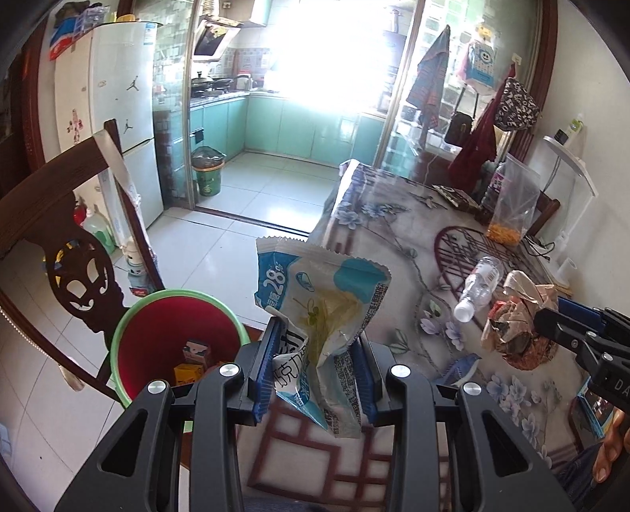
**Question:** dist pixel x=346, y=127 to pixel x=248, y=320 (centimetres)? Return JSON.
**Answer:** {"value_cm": 218.3}

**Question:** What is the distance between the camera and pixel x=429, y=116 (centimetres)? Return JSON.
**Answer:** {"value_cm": 94.7}

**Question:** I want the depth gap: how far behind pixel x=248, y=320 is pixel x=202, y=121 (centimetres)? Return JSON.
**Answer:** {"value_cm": 59.9}

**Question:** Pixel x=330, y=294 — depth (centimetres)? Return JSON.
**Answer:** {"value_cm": 10.0}

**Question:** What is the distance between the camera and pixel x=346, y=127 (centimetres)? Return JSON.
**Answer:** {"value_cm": 233.7}

